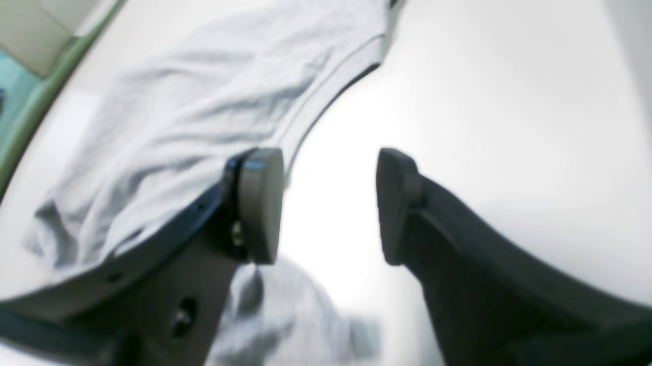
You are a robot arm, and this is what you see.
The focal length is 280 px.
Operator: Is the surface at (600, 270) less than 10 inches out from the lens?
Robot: Yes.
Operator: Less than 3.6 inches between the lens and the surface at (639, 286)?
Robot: No.
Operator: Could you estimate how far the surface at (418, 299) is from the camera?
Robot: In this image, the depth of the surface at (418, 299) is roughly 6.8 inches.
